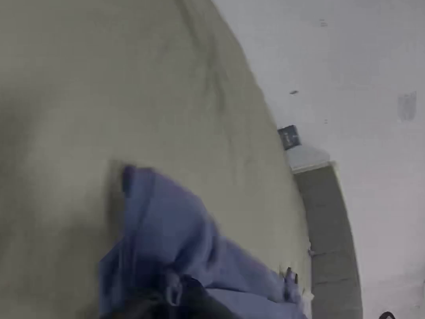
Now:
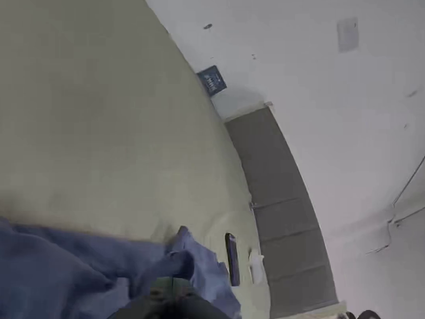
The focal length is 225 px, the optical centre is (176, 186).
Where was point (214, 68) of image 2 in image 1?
[292, 127]
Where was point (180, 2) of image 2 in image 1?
[275, 68]
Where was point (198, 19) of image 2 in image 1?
[287, 84]
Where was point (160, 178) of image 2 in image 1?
[276, 233]
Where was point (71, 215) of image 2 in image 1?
[260, 256]
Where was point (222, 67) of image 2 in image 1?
[299, 127]
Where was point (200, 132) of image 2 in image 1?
[286, 192]
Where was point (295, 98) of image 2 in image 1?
[356, 159]
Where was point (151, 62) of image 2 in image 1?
[266, 139]
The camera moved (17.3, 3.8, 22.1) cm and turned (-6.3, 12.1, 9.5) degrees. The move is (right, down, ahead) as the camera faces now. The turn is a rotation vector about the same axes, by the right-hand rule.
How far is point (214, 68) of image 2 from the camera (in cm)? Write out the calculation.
In image 1: (292, 127)
Lens distortion: too large to triangulate
Depth by eye ≈ 113.6 cm
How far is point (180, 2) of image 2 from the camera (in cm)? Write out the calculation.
In image 1: (275, 68)
Lens distortion: too large to triangulate
Depth by eye ≈ 81.2 cm
